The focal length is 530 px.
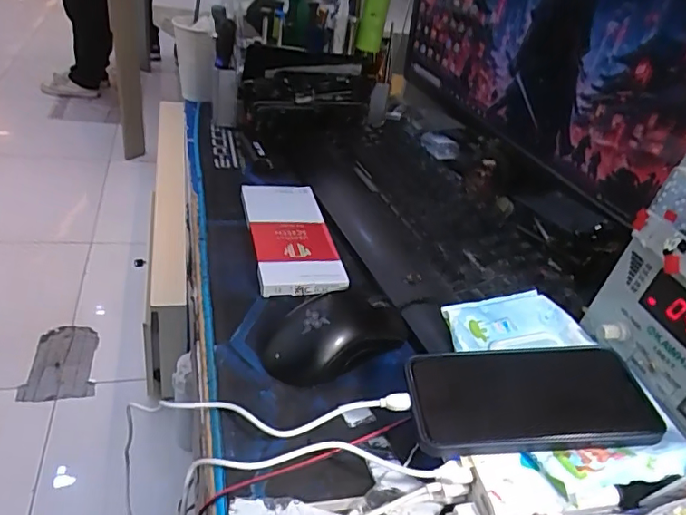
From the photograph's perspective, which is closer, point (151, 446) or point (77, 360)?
point (151, 446)

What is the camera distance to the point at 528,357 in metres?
0.392

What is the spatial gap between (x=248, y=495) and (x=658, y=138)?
473 millimetres

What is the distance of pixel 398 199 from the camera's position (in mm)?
628

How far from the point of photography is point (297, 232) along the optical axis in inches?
22.09

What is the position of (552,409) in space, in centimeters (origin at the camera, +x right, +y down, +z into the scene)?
(14.0, 10.1, 35.4)

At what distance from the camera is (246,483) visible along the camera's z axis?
13.16 inches

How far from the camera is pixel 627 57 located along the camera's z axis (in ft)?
1.725

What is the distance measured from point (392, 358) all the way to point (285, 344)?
3.57 inches

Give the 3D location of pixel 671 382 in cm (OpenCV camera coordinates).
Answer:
(22.8, 8.7, 36.9)

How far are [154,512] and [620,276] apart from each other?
44.94 inches

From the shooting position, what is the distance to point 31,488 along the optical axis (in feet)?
4.086

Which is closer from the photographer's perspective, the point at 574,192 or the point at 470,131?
the point at 574,192

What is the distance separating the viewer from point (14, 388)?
4.365ft

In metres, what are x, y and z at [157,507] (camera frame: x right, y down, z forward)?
(-0.416, 0.559, 1.187)

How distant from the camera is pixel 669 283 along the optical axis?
374 mm

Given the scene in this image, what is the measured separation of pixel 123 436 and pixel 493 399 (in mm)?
1178

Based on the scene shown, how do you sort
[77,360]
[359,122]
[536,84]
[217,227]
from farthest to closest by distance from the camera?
[77,360] > [359,122] > [536,84] > [217,227]

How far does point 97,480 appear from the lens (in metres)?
1.262

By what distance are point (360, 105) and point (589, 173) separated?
0.339 metres

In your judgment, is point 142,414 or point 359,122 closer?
point 359,122

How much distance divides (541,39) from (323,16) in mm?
346

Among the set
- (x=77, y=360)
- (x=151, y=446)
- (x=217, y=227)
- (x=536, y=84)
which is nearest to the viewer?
(x=217, y=227)
